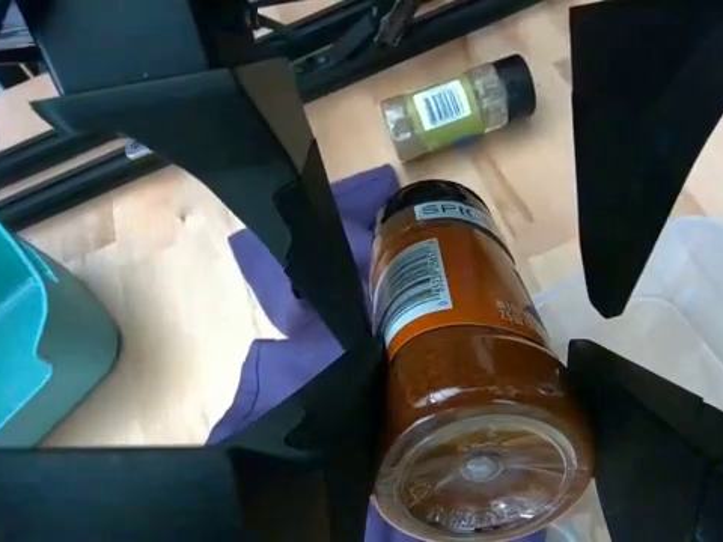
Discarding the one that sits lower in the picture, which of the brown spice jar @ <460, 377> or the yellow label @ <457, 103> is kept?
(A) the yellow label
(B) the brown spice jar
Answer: (A) the yellow label
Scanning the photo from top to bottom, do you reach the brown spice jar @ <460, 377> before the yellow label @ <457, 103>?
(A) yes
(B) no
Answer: (B) no
